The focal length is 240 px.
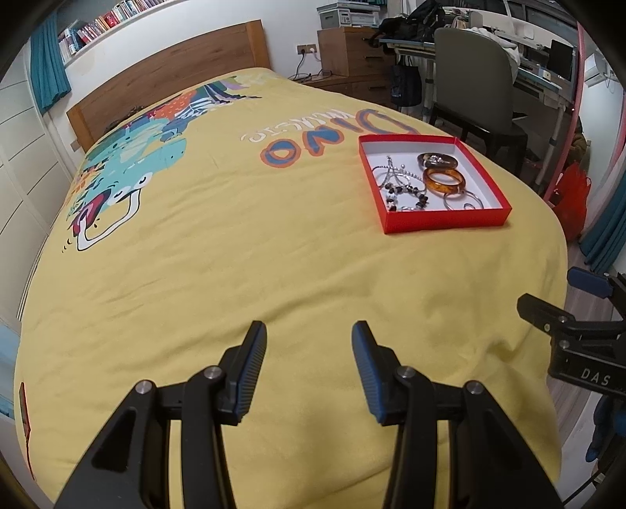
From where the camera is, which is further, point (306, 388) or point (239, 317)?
point (239, 317)

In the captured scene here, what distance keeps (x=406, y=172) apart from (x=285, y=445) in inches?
16.12

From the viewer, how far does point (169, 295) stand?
277 mm

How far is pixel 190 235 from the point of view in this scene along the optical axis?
335 millimetres

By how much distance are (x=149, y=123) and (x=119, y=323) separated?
126.8 cm

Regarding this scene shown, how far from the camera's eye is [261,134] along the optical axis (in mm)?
520

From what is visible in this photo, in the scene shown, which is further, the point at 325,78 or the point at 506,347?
the point at 325,78

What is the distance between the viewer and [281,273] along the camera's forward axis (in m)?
0.272

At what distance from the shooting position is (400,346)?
0.654 feet

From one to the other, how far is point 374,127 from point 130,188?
2.094 ft

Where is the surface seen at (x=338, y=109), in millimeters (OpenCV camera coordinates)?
(79, -437, 577)

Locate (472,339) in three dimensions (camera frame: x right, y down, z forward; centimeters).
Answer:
(16.3, 7.6, 19.3)

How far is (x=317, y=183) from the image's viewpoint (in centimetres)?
36.4

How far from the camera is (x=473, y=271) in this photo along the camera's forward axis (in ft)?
0.770

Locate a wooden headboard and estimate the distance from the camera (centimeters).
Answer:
[172, 78], 108.6 centimeters

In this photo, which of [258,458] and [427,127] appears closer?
[258,458]

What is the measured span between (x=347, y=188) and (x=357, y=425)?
12.24 inches

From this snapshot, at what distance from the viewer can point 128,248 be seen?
346 millimetres
